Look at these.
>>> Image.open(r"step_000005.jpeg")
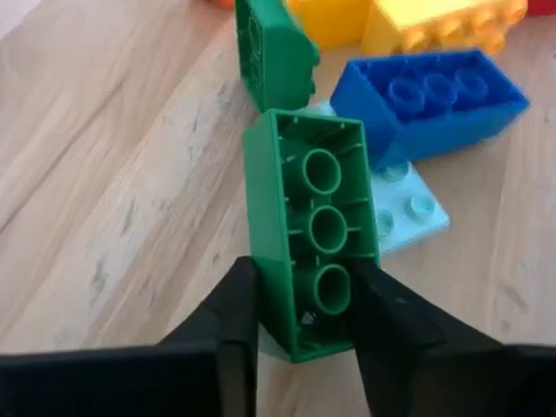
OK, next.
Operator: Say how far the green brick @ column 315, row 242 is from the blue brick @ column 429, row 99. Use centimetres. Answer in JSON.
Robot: {"value_cm": 6.6}
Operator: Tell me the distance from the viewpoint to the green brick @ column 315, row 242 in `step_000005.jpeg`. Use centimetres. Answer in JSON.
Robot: {"value_cm": 10.0}
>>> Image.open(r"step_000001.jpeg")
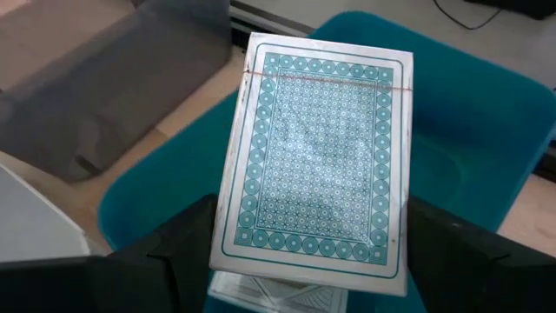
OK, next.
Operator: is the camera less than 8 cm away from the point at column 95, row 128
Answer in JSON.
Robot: {"value": false}
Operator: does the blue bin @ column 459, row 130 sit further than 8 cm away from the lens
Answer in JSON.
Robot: {"value": true}
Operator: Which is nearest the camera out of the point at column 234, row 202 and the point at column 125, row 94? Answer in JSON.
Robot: {"value": "point at column 234, row 202"}
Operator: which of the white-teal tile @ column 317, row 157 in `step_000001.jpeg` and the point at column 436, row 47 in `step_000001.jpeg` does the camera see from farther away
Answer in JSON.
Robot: {"value": "point at column 436, row 47 in `step_000001.jpeg`"}
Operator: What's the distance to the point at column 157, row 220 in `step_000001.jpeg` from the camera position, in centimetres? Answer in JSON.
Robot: {"value_cm": 12.8}
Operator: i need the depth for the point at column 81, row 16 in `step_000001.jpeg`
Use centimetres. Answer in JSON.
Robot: {"value_cm": 24.7}
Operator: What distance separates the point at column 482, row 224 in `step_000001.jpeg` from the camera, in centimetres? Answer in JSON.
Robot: {"value_cm": 11.0}
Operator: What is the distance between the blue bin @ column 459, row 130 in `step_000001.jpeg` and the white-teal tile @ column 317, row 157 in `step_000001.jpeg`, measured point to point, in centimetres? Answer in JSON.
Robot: {"value_cm": 12.4}
